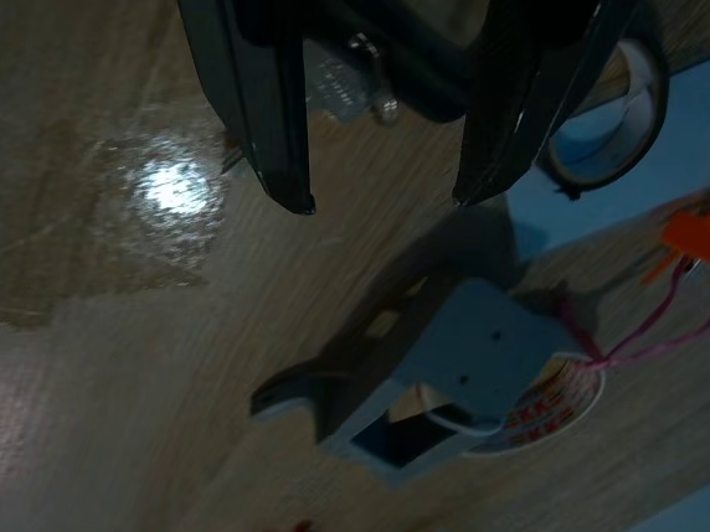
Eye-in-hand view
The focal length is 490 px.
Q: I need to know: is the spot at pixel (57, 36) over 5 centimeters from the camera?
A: yes
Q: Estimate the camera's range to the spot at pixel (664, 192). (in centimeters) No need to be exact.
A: The estimated depth of the spot at pixel (664, 192) from the camera is 18 centimeters.
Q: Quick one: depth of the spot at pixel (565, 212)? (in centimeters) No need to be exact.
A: In this image, the depth of the spot at pixel (565, 212) is roughly 18 centimeters.
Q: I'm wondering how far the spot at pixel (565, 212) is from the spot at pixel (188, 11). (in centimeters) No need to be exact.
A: The spot at pixel (188, 11) and the spot at pixel (565, 212) are 16 centimeters apart.
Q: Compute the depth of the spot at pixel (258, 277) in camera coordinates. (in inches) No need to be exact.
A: Along the camera's viewing axis, the spot at pixel (258, 277) is 7 inches out.
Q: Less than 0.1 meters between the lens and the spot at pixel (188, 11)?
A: yes
